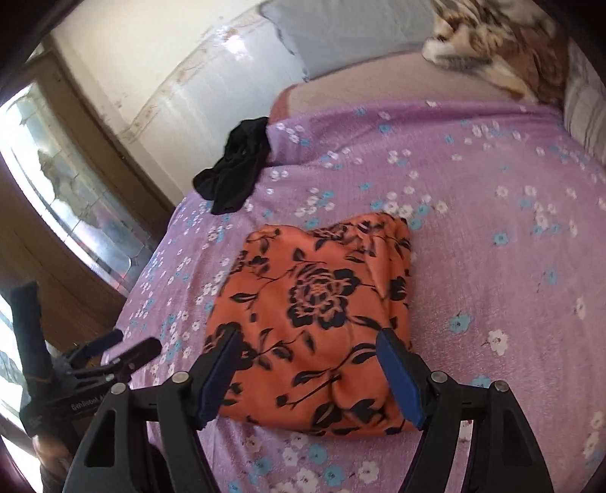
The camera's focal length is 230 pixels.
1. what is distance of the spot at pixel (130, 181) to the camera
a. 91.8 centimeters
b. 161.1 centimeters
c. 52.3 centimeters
a
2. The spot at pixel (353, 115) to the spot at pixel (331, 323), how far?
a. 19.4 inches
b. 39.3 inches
a
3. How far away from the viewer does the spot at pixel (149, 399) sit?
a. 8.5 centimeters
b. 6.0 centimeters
b
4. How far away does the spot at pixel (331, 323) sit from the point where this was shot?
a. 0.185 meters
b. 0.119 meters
a
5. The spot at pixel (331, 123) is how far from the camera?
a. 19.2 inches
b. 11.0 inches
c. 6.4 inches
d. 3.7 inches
a
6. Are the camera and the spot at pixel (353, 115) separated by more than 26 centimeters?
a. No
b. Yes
b
